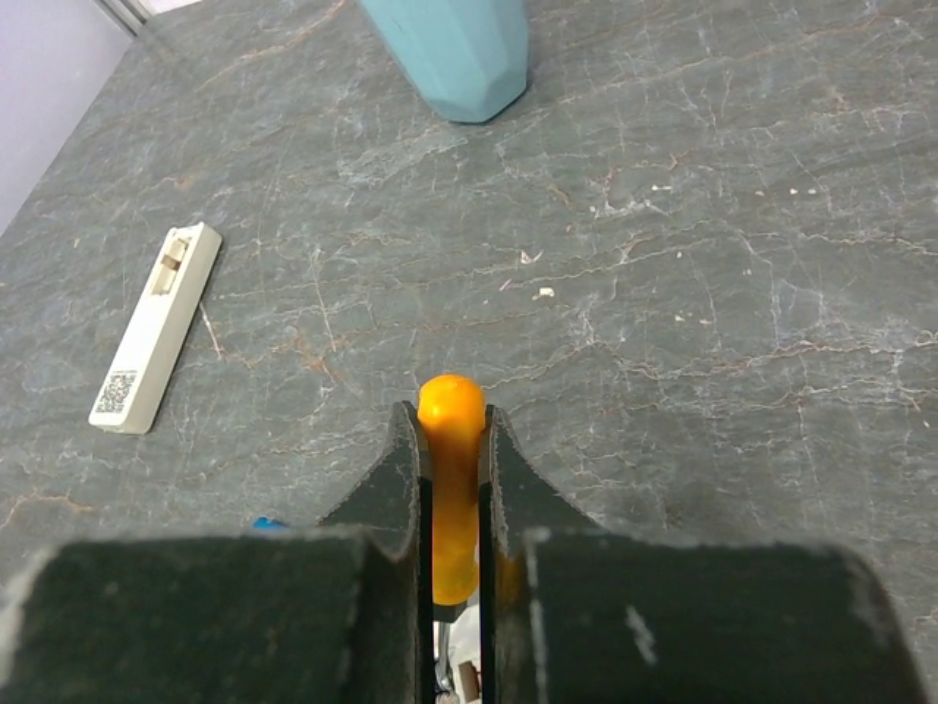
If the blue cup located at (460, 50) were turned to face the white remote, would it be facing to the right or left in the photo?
left
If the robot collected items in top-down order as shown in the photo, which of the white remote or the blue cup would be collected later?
the white remote
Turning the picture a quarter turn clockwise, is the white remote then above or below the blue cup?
above
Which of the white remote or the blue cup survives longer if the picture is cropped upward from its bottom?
the blue cup
